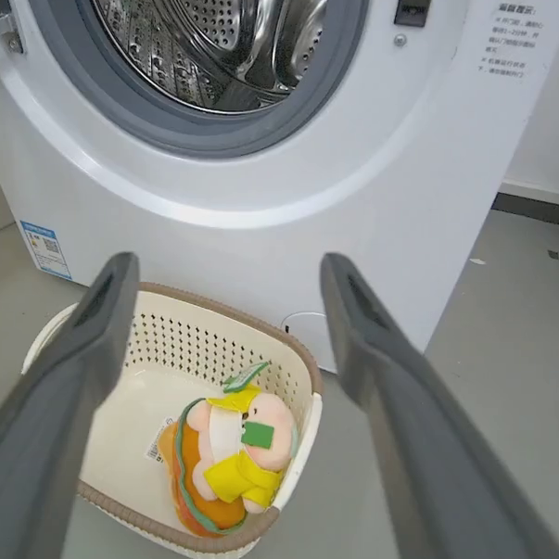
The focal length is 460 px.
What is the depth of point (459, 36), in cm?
31.6
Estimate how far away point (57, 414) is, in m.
0.070
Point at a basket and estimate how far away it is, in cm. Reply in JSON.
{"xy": [196, 340], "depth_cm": 59.8}
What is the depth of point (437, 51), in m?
0.335
